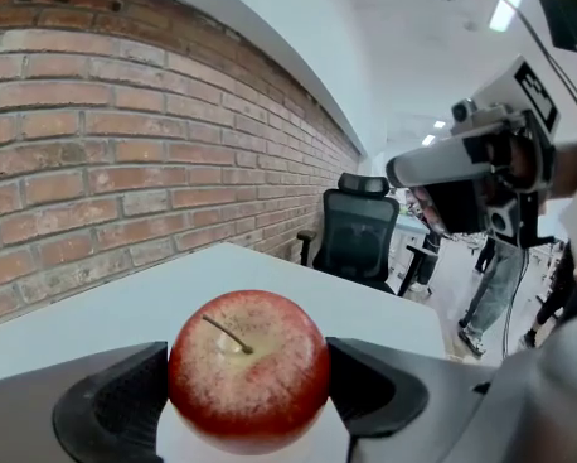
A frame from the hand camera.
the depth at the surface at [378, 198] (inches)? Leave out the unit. 50.4
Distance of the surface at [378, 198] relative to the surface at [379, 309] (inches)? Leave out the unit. 43.6
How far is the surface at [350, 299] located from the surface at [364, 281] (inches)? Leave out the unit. 34.5
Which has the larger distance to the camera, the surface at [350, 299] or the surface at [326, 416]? surface at [350, 299]
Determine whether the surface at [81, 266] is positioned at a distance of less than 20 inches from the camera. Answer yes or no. yes
